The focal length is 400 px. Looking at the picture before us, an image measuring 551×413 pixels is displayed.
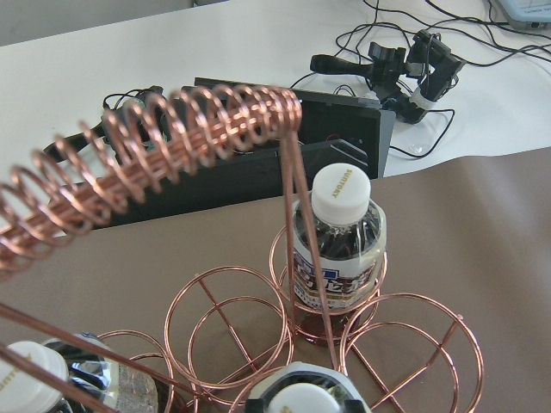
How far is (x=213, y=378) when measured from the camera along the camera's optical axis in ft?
1.215

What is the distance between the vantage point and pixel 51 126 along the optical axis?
774mm

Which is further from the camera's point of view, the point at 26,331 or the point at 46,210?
the point at 26,331

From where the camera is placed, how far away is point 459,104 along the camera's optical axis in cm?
68.3

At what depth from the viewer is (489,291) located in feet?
1.265

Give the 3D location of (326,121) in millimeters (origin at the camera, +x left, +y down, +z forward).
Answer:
(-67, -115, 528)

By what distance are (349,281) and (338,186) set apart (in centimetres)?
6.8

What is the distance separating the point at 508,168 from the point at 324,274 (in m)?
0.337

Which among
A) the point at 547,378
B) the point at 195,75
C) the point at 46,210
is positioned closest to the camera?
the point at 46,210

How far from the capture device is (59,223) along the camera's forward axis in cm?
8.6

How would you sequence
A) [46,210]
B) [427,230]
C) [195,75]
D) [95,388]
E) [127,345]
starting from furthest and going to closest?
[195,75] → [427,230] → [127,345] → [95,388] → [46,210]

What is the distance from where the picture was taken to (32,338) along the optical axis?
16.20 inches

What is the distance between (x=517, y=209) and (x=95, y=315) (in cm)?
46.3

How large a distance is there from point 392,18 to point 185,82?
0.456 m

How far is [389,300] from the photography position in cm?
39.2

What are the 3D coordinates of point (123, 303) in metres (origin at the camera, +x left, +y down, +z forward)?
(0.161, 0.100, 0.423)

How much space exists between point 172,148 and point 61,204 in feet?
0.088

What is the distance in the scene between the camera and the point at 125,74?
845 millimetres

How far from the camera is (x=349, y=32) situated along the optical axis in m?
0.839

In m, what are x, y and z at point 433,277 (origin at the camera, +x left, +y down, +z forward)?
(-0.157, 0.069, 0.400)

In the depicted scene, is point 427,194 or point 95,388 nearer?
point 95,388

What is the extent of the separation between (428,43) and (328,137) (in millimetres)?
229

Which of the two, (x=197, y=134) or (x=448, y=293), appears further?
(x=448, y=293)
